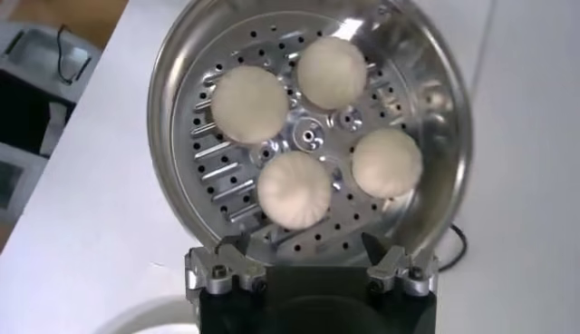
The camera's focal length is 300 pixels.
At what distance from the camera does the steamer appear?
0.252 m
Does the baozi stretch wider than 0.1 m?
nope
